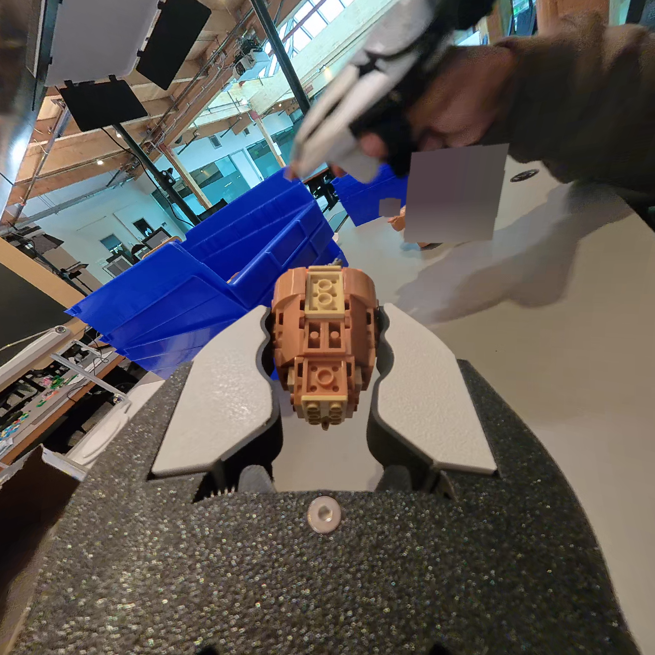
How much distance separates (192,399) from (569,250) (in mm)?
324

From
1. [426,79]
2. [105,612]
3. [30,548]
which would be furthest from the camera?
[30,548]

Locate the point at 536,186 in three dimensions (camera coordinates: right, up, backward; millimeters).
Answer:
(278, 188, -365)

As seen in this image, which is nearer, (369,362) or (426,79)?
(369,362)

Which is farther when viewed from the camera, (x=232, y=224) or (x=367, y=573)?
(x=232, y=224)

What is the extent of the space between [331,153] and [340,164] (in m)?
0.016

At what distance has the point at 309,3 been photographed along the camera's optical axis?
191.25 inches

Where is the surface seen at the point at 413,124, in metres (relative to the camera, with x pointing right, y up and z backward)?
(0.067, 0.158, -0.214)

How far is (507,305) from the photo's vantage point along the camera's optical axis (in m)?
0.239

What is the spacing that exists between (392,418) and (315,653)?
4.5 centimetres

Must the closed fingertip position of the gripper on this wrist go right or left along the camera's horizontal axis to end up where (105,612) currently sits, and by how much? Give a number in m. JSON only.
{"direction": "left", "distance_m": 0.031}

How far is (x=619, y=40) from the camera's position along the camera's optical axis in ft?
0.652

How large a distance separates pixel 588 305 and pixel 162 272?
1.100ft

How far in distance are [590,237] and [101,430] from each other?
2.243ft

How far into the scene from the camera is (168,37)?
586 millimetres

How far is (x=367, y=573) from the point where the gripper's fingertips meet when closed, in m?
0.112

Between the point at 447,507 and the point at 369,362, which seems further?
the point at 369,362

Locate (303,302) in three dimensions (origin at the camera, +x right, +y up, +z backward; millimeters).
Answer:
(-10, 10, -112)

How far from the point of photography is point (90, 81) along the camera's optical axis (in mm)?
592

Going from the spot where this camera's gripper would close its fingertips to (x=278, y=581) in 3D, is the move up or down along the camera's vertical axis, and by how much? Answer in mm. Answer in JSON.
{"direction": "down", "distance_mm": 48}

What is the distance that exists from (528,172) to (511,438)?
496 millimetres

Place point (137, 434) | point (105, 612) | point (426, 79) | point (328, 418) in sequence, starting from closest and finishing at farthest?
point (105, 612) → point (137, 434) → point (328, 418) → point (426, 79)

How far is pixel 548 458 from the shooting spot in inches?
2.47

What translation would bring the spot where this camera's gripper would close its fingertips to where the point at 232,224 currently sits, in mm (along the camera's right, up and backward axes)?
(-146, 151, -283)

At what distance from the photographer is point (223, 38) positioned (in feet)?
15.915

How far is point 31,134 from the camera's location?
9.197ft

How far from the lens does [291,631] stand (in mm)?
38
